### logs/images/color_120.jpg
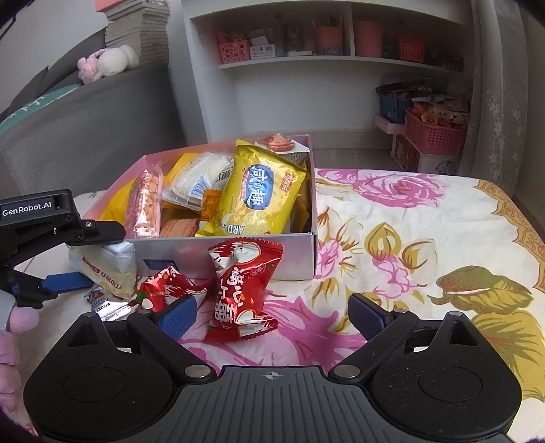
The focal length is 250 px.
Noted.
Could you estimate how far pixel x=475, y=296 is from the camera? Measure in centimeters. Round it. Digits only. 15
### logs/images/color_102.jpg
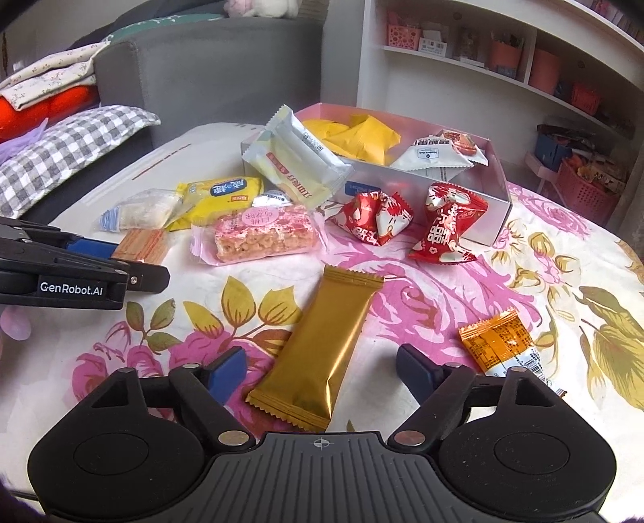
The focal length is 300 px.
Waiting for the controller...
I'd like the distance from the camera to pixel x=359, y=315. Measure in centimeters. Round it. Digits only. 17
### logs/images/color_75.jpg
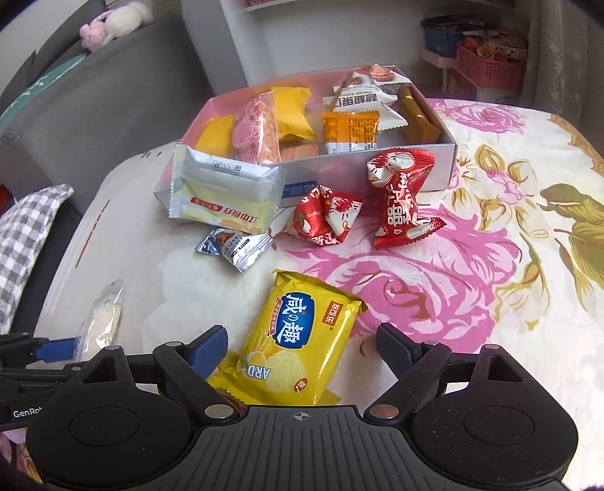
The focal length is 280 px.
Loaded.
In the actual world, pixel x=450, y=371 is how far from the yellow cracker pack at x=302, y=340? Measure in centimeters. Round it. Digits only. 8
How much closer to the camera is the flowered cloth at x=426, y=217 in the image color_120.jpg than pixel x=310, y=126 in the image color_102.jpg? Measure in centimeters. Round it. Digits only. 7
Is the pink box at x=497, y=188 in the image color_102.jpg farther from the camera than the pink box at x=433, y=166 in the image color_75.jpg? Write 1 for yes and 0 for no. 1
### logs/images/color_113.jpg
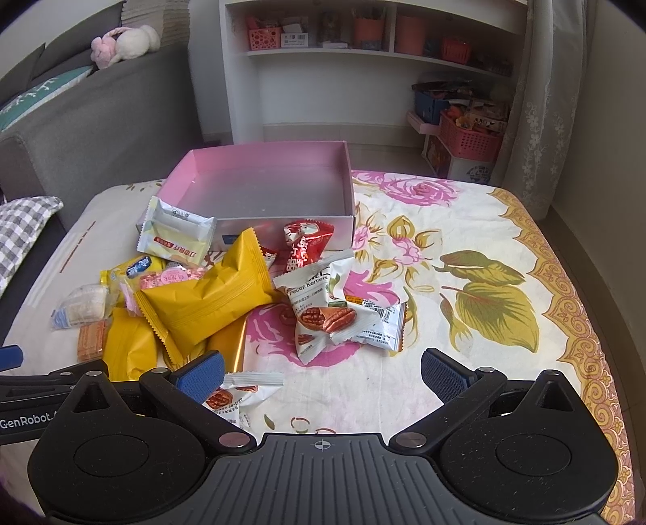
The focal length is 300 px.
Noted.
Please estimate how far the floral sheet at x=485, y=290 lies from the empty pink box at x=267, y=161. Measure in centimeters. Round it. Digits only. 36
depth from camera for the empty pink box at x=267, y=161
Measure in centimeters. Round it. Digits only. 44
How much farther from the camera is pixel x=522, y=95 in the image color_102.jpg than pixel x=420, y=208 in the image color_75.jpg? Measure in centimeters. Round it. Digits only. 58
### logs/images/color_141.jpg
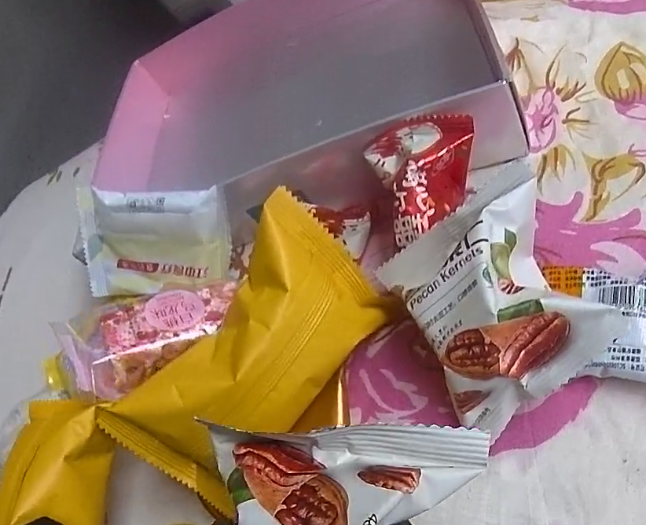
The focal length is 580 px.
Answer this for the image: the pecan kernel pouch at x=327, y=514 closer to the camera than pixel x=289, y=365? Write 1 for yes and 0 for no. 1
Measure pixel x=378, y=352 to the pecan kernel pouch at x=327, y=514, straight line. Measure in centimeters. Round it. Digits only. 13
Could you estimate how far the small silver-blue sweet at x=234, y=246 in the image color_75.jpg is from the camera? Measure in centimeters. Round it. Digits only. 19
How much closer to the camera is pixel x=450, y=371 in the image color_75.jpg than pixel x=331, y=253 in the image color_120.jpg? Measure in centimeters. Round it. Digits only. 13
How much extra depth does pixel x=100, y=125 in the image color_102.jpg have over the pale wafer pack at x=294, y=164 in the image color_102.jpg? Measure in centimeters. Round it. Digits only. 9
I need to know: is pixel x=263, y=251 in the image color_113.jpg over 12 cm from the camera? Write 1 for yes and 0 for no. 1
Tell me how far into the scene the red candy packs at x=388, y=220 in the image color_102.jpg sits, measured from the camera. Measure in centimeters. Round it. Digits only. 22
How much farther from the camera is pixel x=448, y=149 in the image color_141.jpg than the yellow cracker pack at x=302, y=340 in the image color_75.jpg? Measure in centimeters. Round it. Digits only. 9
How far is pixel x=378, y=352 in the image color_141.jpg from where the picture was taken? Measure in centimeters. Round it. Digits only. 24
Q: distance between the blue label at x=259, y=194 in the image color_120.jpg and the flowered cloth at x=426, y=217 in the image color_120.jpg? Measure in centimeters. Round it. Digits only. 17
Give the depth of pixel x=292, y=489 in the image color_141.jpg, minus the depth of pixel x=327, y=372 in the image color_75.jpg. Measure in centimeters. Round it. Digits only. -2
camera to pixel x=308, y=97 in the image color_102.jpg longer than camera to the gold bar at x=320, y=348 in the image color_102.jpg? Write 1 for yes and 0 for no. 1
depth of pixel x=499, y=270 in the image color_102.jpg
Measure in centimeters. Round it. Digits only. 21
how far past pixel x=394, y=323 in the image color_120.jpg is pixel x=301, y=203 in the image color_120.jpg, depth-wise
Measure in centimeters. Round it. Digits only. 12
